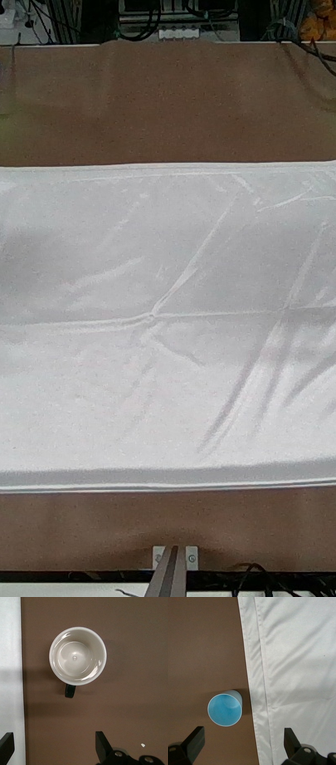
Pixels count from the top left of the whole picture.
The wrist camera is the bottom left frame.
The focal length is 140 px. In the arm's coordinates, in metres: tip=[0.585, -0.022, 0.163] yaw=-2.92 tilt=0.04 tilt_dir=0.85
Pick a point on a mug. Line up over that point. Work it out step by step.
Mug: at (77, 656)
Where the gripper would land: (61, 698)
Offset right in the image ≈ 0.038 m
Offset up in the image ≈ 0.098 m
Image right, in the arm's axes = (cos(yaw), sin(yaw)) = (cos(-2.92), sin(-2.92)) = (-0.976, -0.220)
Image up, in the arm's axes = (-sin(yaw), cos(yaw)) = (0.220, -0.976)
Move = offset right × image right + offset up × image up = 0.038 × (-0.976, -0.220) + 0.098 × (0.220, -0.976) = (-0.016, -0.104) m
Goal = tip + move = (0.585, -0.022) + (-0.016, -0.104) = (0.569, -0.126) m
Distance to move = √((-0.016)² + (-0.104)²) = 0.105 m
Lined up before moving (within 0.02 m)? 0.105 ≥ 0.02, so no
